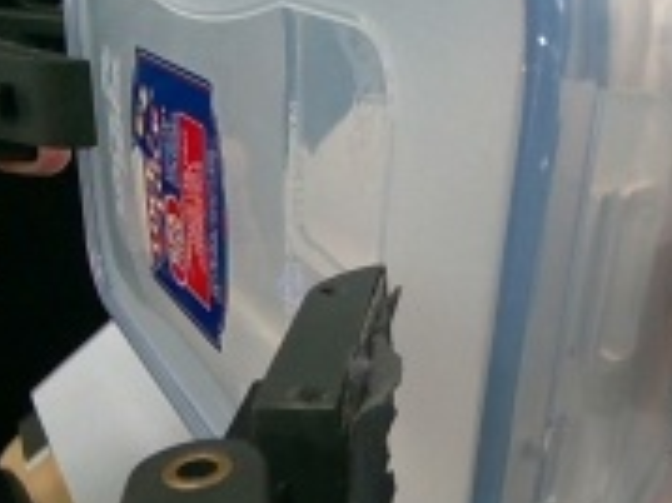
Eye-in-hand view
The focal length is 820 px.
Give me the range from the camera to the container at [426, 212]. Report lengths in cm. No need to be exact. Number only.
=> 10
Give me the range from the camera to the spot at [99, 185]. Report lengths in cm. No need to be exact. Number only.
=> 26
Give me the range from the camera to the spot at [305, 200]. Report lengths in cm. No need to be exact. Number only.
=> 15
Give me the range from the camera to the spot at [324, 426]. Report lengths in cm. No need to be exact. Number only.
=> 7
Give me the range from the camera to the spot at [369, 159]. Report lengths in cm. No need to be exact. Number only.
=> 12
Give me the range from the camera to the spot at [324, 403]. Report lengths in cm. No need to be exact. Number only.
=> 7
